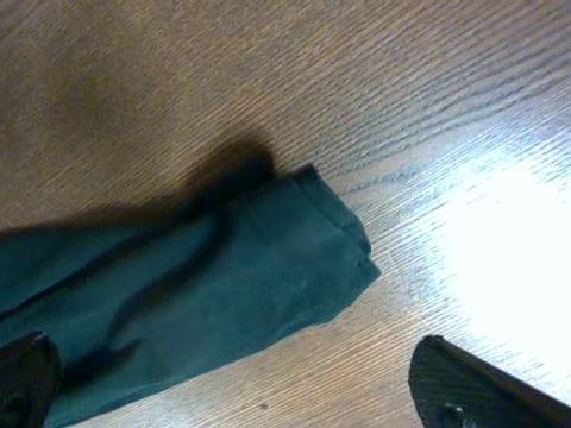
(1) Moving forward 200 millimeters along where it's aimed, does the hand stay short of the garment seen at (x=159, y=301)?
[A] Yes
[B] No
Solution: [B] No
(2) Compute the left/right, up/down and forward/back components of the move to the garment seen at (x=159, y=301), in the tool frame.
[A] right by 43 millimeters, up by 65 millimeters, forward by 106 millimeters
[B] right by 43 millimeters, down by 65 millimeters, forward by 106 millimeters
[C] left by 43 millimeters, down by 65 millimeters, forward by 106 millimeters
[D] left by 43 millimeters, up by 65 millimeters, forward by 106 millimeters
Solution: [C] left by 43 millimeters, down by 65 millimeters, forward by 106 millimeters
